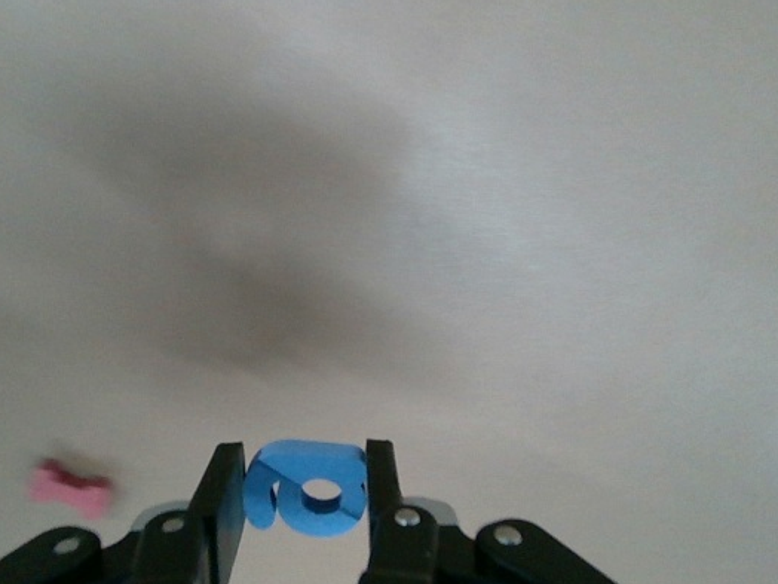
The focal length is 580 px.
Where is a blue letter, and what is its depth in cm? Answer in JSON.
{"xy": [300, 488], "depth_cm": 15.0}
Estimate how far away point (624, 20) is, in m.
0.212
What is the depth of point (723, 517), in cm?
24.9
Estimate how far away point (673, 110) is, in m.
0.218
